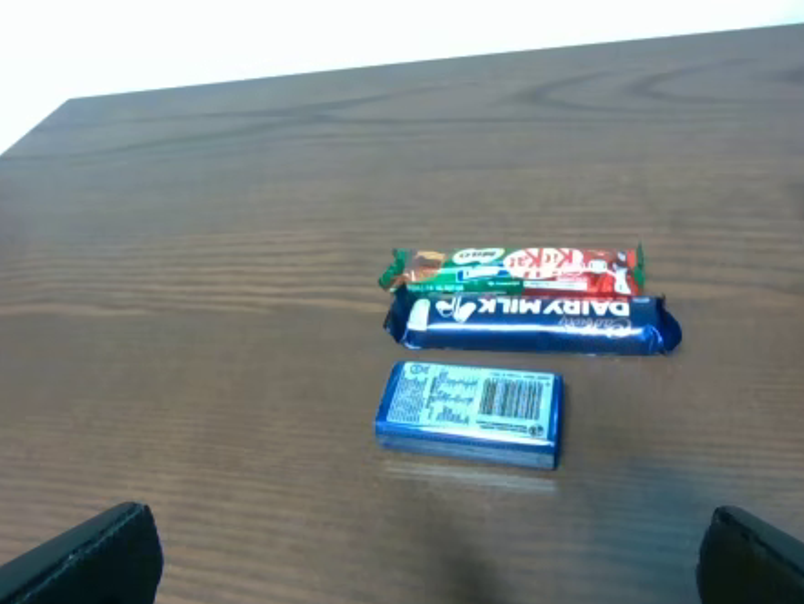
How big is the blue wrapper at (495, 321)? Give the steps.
True span ≈ 14.1 cm
Endpoints: (387, 317), (679, 328)
Span in the image = √((679 − 387)² + (328 − 317)²) = 292 px
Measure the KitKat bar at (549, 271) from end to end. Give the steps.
True span ≈ 13.6 cm
Endpoints: (387, 271), (642, 271)
Span in the image = 642 − 387 = 255 px
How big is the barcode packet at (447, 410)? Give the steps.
True span ≈ 7.7 cm
Endpoints: (379, 404), (559, 422)
Span in the image = √((559 − 379)² + (422 − 404)²) = 181 px
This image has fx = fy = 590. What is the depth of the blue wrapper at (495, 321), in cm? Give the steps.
Depth = focal length × true span / span in the image = 590 × 14.1 / 292 = 28.5 cm
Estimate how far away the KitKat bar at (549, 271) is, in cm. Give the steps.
Depth = focal length × true span / span in the image = 590 × 13.6 / 255 = 31.5 cm
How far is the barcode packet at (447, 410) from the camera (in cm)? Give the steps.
Depth = focal length × true span / span in the image = 590 × 7.7 / 181 = 25.1 cm
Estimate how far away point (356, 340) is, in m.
0.322
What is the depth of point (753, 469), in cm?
23.6
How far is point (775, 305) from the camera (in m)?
0.293
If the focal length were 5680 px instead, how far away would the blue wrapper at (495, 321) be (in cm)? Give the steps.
Depth = focal length × true span / span in the image = 5680 × 14.1 / 292 = 274.3 cm
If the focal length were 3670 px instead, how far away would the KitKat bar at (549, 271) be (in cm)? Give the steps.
Depth = focal length × true span / span in the image = 3670 × 13.6 / 255 = 195.7 cm
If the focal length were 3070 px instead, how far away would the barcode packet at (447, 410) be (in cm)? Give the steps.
Depth = focal length × true span / span in the image = 3070 × 7.7 / 181 = 130.6 cm
